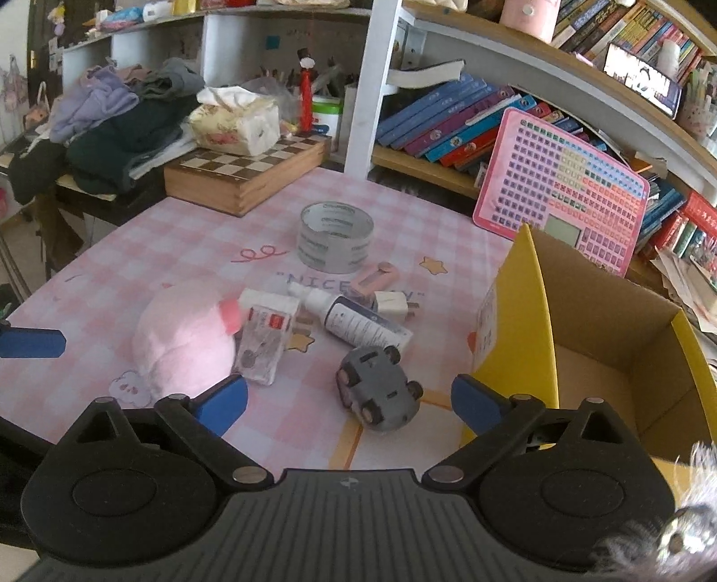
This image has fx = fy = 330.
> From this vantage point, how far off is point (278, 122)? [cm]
47.6 centimeters.
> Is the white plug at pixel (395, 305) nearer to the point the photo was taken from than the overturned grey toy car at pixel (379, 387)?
No.
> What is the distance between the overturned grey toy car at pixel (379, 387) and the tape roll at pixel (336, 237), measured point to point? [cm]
17.8 centimeters.
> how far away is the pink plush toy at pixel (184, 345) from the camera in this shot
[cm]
19.2 centimeters.
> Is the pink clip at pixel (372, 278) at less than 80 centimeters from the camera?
Yes.
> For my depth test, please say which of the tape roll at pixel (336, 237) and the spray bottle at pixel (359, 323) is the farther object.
The tape roll.
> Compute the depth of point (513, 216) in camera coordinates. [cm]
48.7 centimeters.
